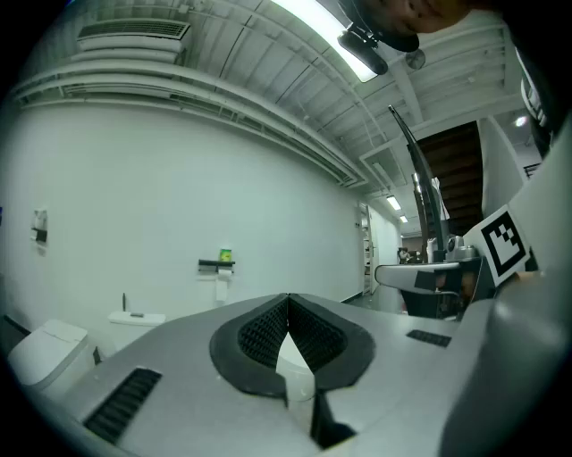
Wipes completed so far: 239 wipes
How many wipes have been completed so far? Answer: So far, 239 wipes have been completed.
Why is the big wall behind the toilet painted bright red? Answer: It isn't red; the wall is white.
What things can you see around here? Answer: I can see a white toilet, a wall-mounted paper roll holder, a black-and-white square marker, ceiling pipes, lights and a gripper with dark jaws.
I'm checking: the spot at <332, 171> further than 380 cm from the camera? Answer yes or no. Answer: No.
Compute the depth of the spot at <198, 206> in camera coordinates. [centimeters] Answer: 104
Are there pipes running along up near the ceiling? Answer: Yes, several pale pipes run along the top of the wall near the ceiling.
